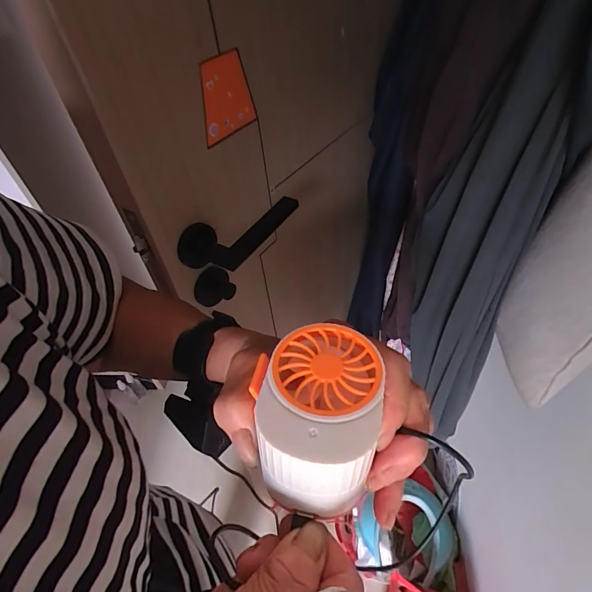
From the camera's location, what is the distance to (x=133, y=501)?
0.722ft

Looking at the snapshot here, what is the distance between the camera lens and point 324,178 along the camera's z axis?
621mm

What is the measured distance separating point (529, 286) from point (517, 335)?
6.4cm

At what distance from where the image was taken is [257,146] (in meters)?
0.47

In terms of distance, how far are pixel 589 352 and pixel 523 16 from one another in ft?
1.03

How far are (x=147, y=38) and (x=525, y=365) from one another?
0.49 meters

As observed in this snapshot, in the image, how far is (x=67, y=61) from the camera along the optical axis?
270 millimetres

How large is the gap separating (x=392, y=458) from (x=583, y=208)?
0.28 m

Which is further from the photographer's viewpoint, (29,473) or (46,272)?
(46,272)

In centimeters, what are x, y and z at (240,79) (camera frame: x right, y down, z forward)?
(-5.9, -23.1, 39.9)

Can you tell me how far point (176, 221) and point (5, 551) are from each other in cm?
30.2

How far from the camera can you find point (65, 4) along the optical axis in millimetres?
244

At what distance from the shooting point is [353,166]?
0.65 metres

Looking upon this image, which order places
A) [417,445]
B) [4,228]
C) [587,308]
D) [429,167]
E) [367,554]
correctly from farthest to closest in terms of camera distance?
[367,554], [429,167], [587,308], [4,228], [417,445]

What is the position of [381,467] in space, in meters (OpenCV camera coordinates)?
(0.039, 0.077, 0.169)

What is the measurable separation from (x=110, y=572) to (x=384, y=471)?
15.6cm

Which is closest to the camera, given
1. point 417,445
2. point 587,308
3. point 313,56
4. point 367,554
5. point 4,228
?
point 417,445

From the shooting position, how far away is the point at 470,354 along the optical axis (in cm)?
49.6

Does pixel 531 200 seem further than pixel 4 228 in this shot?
Yes

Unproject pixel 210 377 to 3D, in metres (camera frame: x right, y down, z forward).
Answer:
(-0.063, 0.059, 0.273)

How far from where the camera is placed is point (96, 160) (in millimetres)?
338

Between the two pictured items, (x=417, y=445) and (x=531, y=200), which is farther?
(x=531, y=200)

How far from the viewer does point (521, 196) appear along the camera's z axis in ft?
1.16
